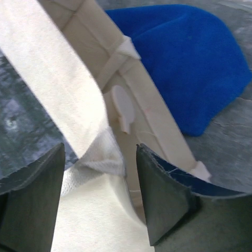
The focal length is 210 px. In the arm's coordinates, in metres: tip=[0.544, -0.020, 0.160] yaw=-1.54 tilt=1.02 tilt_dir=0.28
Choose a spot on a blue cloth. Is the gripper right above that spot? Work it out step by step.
Blue cloth: pixel (181, 63)
Going straight down, the gripper lands at: (99, 149)
Error right in the image ≈ 0.058 m
Error up in the image ≈ 0.106 m
Image right, in the arm's axes = (cos(yaw), sin(yaw)) = (cos(-1.54), sin(-1.54)) = (0.031, -1.000)
Image up, in the arm's axes = (-sin(yaw), cos(yaw)) = (1.000, 0.031)
Move = error right × image right + error up × image up = 0.058 × (0.031, -1.000) + 0.106 × (1.000, 0.031) = (0.108, -0.055) m
Target = tip + move = (0.544, -0.020) + (0.108, -0.055) = (0.652, -0.075) m
Distance to move = √(0.108² + (-0.055)²) = 0.121 m
Lined up (within 0.02 m)? 0.121 ≥ 0.02, so no
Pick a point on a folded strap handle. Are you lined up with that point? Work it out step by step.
Folded strap handle: pixel (60, 78)
Going straight down, the gripper lands at: (99, 149)
Error right in the image ≈ -0.027 m
Error up in the image ≈ 0.053 m
Image right, in the arm's axes = (cos(yaw), sin(yaw)) = (cos(-1.54), sin(-1.54)) = (0.031, -1.000)
Image up, in the arm's axes = (-sin(yaw), cos(yaw)) = (1.000, 0.031)
Move = error right × image right + error up × image up = -0.027 × (0.031, -1.000) + 0.053 × (1.000, 0.031) = (0.052, 0.029) m
Target = tip + move = (0.544, -0.020) + (0.052, 0.029) = (0.596, 0.009) m
Distance to move = √(0.052² + 0.029²) = 0.060 m
Lined up (within 0.02 m)? 0.060 ≥ 0.02, so no
